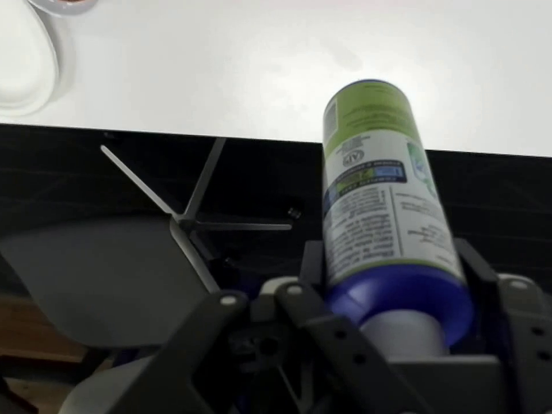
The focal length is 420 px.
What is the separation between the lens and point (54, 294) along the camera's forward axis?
1.08 m

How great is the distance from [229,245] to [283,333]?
149.5cm

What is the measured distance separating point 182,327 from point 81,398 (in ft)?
3.80

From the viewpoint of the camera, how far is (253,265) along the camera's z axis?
1651mm

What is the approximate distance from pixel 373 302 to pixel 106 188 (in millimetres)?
1556

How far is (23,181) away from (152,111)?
1.40 meters

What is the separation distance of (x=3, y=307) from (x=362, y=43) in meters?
2.24

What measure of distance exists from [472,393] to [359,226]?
2.50 inches

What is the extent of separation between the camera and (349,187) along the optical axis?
15.4cm

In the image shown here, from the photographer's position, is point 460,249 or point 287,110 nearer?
point 460,249

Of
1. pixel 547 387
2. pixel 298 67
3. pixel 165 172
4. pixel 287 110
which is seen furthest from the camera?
pixel 165 172

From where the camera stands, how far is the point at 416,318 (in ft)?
0.40

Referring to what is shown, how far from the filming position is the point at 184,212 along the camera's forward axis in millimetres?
1382

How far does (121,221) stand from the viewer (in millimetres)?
924

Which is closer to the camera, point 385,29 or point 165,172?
point 385,29

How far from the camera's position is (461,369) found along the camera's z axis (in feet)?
0.29

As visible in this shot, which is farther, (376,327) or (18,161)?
(18,161)

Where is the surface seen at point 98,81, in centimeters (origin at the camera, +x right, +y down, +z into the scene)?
(-16.5, -11.7, 41.0)

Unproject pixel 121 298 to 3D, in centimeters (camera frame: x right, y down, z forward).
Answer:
(-36.9, 22.1, 104.7)

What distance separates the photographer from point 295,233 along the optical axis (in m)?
1.50

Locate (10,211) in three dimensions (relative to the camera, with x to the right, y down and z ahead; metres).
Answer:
(-1.015, 0.019, 1.707)

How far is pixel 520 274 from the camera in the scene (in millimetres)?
1466

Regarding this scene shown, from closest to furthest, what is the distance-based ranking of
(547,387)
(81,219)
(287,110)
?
1. (547,387)
2. (287,110)
3. (81,219)
